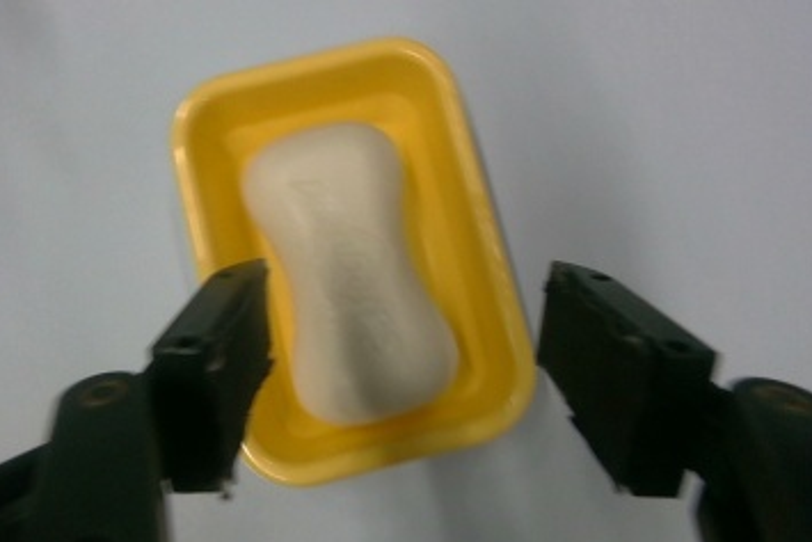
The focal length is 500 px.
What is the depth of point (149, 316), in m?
0.185
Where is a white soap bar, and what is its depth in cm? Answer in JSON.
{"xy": [376, 351], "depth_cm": 14.2}
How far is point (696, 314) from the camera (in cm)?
18.6
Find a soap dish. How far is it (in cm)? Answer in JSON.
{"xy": [378, 83], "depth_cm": 16.8}
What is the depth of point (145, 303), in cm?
18.6
